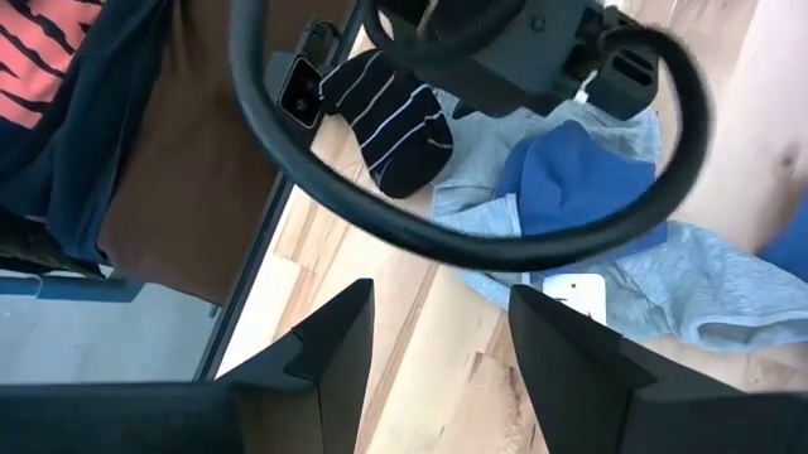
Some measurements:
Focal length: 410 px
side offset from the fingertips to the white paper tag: right 9.1 centimeters
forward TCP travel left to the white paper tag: 12.0 centimeters
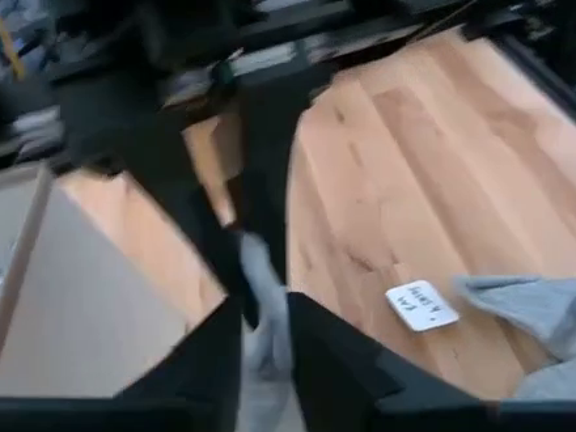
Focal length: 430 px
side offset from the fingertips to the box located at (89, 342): left 9.1 centimeters
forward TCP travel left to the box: 10.9 centimeters
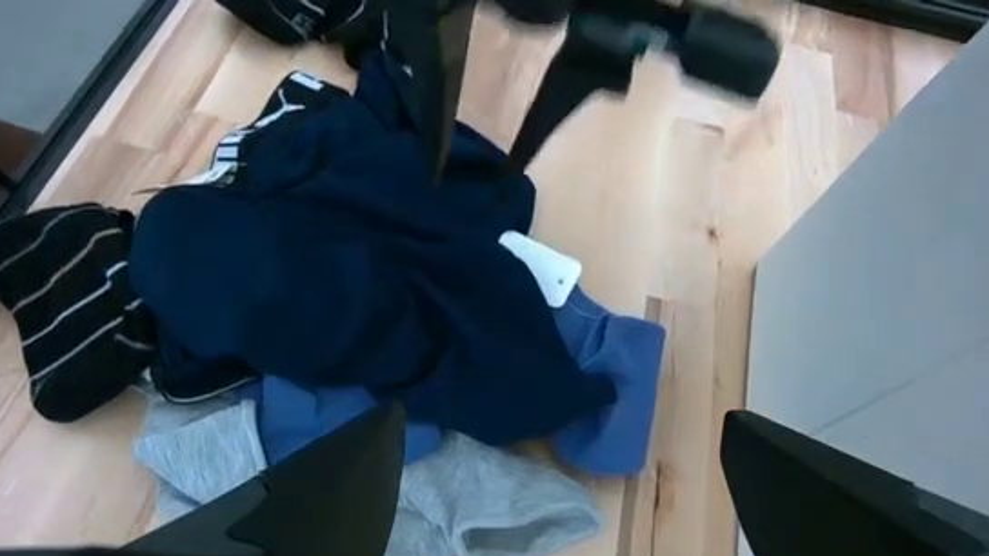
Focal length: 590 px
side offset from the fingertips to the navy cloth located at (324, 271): left 10.4 centimeters
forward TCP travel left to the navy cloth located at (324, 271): 18.7 centimeters
